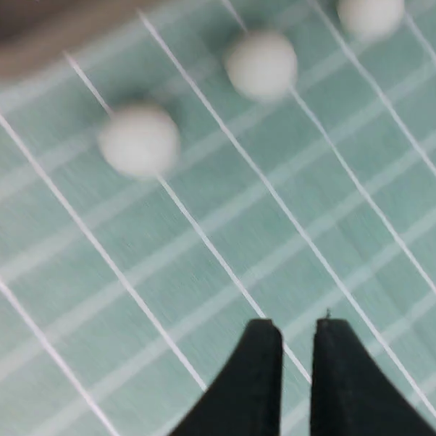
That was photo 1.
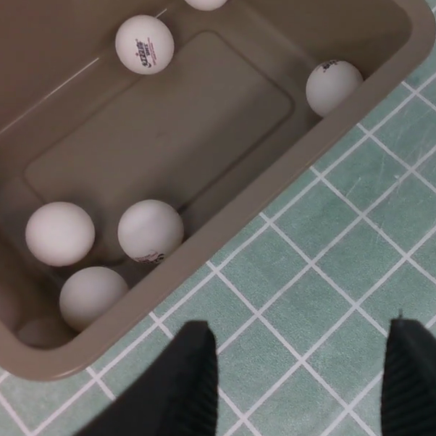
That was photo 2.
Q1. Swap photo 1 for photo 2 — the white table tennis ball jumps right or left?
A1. Left.

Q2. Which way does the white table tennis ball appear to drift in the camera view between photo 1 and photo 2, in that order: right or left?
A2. Left.

